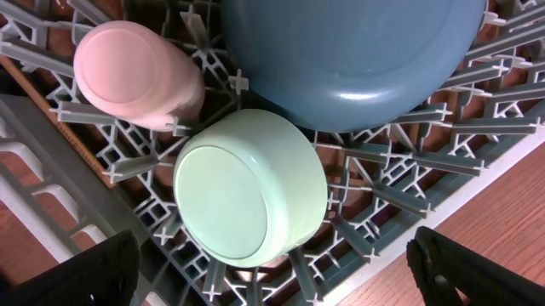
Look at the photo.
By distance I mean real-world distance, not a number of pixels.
From pixel (271, 96) to pixel (209, 63) it is 9.4 cm.
The estimated depth of pixel (336, 218) from the camera is 27.9 cm.
Between pixel (529, 245) and pixel (465, 248), the object deeper in the scene is pixel (529, 245).
Depth-wise, of pixel (209, 63) and pixel (260, 82), the nearer is pixel (260, 82).
The estimated distance from pixel (465, 248) to pixel (301, 40) is 15.3 cm.
